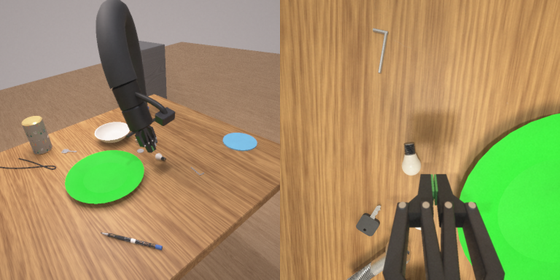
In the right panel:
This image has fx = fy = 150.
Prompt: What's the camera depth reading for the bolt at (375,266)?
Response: ~178 millimetres

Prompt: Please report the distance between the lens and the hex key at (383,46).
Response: ~150 millimetres

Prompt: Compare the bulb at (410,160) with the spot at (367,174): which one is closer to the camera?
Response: the bulb at (410,160)

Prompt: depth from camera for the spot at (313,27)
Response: ~155 millimetres

